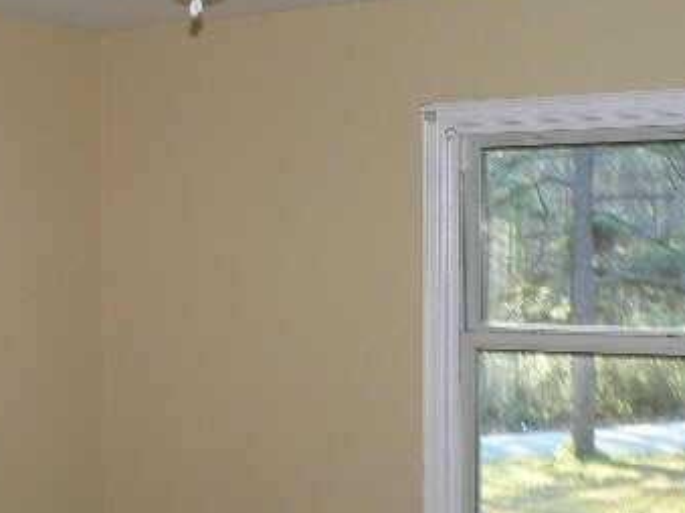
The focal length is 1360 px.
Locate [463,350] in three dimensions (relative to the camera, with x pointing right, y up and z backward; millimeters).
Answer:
(397, -309, -4467)

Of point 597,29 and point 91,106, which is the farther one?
point 91,106

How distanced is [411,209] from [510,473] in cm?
93

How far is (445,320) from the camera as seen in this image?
445 cm

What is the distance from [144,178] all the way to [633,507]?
83.2 inches

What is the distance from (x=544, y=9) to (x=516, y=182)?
562 millimetres

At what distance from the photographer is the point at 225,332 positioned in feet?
16.0

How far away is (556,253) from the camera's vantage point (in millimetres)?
4371

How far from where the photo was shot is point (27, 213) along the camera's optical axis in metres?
4.82

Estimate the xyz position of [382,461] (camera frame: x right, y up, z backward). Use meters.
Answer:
(0.14, -0.69, -4.55)

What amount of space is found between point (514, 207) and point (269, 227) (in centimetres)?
88

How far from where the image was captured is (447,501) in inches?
175

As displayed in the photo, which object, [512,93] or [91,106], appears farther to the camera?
[91,106]

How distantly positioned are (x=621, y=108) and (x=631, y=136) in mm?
109

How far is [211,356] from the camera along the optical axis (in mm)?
4901

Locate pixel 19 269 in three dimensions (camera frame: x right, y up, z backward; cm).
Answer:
(-115, -5, -479)

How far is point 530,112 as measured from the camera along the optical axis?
4274mm

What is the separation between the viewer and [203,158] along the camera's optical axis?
4.91m

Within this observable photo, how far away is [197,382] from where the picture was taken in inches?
194

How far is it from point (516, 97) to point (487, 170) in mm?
288
